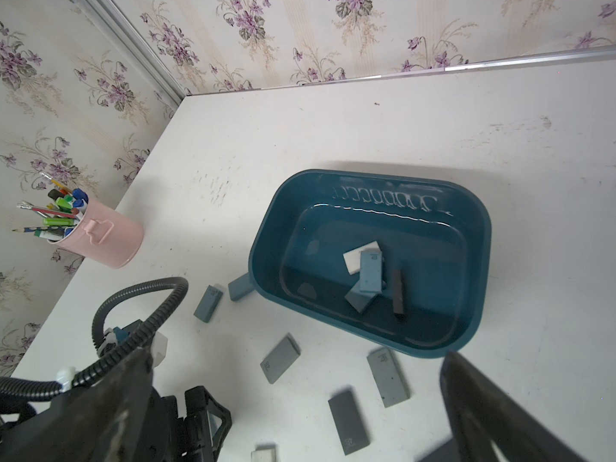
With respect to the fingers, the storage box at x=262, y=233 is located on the left.
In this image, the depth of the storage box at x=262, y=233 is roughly thirty-seven centimetres.
